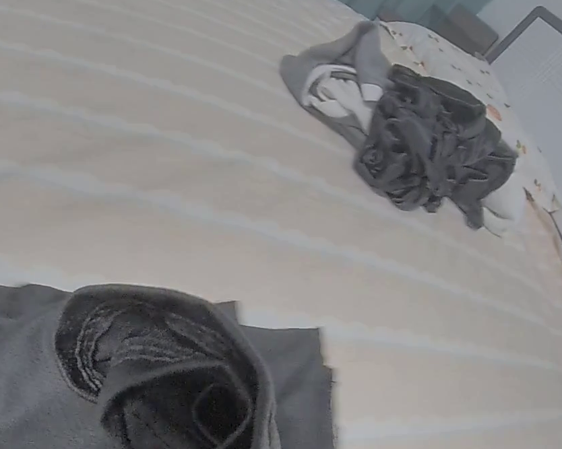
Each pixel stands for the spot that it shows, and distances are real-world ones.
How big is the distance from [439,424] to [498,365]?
158 mm

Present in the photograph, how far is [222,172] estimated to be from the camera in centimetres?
29.4

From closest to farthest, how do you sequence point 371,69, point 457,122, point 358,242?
point 358,242
point 371,69
point 457,122

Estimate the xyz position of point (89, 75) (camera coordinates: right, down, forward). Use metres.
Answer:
(-0.169, -0.144, 0.287)

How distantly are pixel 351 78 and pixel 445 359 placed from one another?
34.5 centimetres

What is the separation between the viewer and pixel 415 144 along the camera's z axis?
37.4 cm

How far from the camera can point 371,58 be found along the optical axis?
444mm

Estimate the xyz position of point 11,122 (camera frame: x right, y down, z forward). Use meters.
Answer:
(-0.195, -0.085, 0.215)

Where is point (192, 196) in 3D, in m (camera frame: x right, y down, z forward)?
(-0.066, -0.022, 0.260)

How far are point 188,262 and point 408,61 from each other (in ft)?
3.21

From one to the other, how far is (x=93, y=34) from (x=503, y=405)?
0.60 meters

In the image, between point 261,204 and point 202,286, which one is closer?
point 202,286

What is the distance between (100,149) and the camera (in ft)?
0.80

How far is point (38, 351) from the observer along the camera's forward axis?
0.429 feet

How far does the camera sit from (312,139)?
0.41m

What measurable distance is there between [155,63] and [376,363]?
1.180 ft

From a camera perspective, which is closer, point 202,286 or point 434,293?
point 202,286

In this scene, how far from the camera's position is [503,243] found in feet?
1.89

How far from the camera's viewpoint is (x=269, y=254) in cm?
26.6

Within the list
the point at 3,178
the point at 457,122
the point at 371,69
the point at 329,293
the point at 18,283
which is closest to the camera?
the point at 18,283

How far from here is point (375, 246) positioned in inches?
13.69

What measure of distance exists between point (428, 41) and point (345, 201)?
0.93 m

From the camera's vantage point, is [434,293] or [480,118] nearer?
[434,293]
